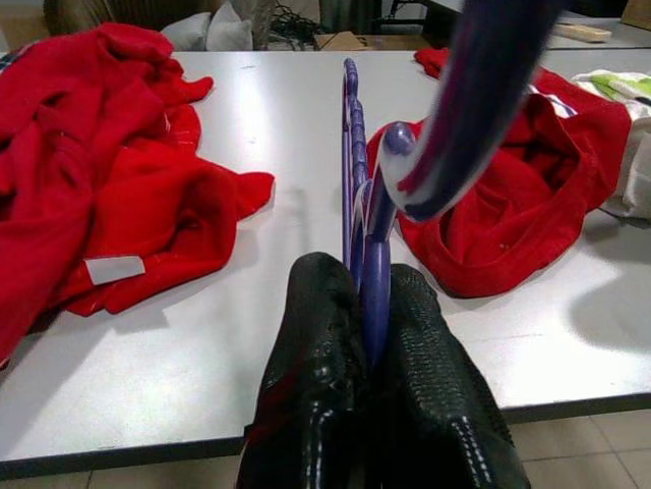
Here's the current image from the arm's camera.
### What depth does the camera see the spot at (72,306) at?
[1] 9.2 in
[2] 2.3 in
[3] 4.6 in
1

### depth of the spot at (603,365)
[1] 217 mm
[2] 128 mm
1

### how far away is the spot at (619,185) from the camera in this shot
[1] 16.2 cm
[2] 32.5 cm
2

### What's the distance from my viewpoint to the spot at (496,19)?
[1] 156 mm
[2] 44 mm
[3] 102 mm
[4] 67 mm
2

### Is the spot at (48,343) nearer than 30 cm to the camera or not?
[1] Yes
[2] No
1

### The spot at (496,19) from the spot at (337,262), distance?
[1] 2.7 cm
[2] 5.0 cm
2

